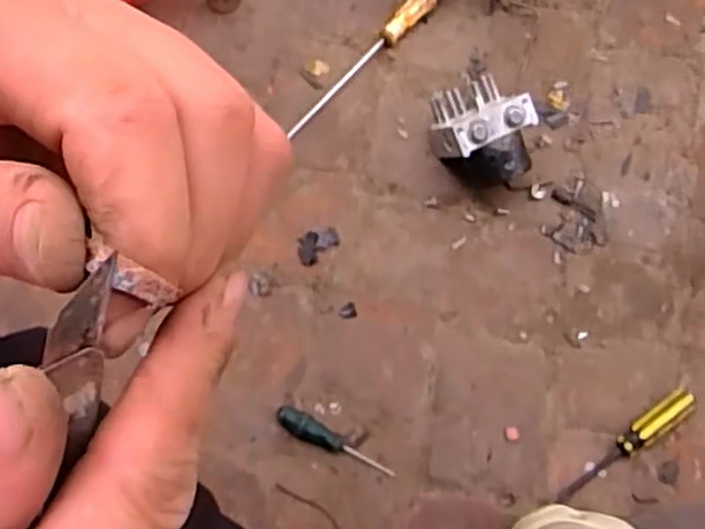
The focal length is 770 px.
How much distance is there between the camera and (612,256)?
781 millimetres

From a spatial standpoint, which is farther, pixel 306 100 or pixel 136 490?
pixel 306 100

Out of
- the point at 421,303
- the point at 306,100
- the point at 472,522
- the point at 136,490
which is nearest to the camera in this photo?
the point at 136,490

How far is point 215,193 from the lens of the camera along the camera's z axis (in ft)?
0.470

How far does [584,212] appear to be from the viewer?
796 mm

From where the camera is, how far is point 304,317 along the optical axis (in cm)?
77.7

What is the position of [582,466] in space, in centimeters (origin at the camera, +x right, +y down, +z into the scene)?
(21.2, 18.6, 70.7)

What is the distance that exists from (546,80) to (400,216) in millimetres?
231

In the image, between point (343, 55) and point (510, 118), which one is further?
point (343, 55)

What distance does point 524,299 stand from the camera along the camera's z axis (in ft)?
2.523

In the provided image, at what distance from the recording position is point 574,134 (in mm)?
826

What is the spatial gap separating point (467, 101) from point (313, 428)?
361 millimetres

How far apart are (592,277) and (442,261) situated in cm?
15.2

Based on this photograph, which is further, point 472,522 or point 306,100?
point 306,100

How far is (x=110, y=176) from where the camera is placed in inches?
5.00

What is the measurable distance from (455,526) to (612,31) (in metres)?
0.563

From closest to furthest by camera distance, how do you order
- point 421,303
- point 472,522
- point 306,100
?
point 472,522, point 421,303, point 306,100

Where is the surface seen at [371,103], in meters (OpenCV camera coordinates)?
(0.021, -0.179, 0.854)

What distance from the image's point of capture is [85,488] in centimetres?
13.0

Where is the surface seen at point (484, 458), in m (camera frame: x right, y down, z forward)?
(0.123, 0.180, 0.712)

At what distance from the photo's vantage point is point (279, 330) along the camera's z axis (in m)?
0.775

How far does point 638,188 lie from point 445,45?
0.873 feet

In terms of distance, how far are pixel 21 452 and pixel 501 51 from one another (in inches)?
32.51
